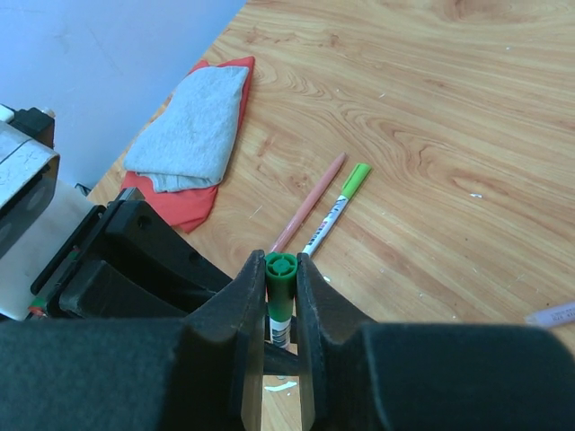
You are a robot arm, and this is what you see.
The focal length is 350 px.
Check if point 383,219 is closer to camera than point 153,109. Yes.
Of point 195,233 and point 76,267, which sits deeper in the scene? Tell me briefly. Farther: point 195,233
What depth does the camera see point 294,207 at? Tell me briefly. 39.7 cm from the camera.
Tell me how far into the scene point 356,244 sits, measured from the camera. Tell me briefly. Close to 33.8 cm.
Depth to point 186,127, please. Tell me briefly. Somewhere near 50.5 cm.
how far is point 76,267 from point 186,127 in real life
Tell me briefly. Estimated: 39.4 cm.
